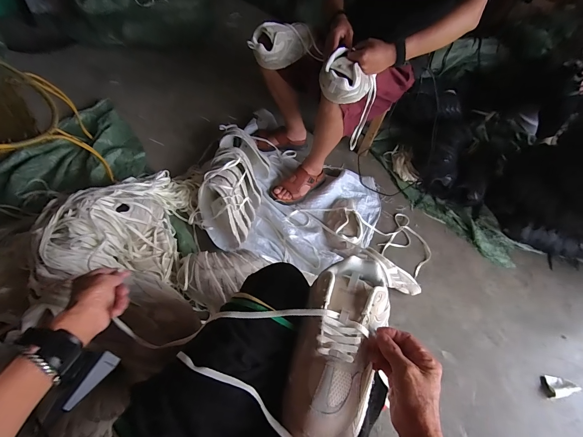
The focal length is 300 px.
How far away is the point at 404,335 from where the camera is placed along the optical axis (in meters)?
0.404

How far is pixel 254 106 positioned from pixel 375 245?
103.5 centimetres

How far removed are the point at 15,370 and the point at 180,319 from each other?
35.5 centimetres

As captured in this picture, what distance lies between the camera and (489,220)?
54.86 inches

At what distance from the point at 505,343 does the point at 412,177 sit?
0.797 meters

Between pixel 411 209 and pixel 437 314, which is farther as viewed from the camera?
pixel 411 209

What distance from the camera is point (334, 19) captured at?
96.2 centimetres

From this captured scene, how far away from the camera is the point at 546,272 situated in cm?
132.1

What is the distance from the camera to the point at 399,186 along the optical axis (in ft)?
4.784

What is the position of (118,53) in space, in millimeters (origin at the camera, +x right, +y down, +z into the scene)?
(-1153, -1103, 1969)

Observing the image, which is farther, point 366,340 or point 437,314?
point 437,314

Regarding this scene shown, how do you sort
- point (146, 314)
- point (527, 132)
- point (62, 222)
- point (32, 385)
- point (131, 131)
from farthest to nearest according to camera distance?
point (527, 132) > point (131, 131) > point (62, 222) > point (146, 314) > point (32, 385)

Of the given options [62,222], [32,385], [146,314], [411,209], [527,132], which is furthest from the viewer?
[527,132]

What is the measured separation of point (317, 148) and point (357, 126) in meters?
0.179

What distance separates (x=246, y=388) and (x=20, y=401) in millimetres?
232

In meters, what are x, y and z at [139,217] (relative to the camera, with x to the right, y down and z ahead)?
(-0.474, -0.004, 0.918)

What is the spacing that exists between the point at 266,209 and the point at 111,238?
591 mm

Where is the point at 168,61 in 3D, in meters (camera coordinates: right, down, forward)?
(-0.795, -1.012, 1.904)

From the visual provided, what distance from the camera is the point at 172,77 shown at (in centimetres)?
183.7

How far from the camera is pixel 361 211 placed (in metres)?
1.336

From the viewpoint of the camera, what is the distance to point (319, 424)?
13.72 inches

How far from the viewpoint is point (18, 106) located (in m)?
1.038

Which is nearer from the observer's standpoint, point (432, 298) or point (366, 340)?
point (366, 340)
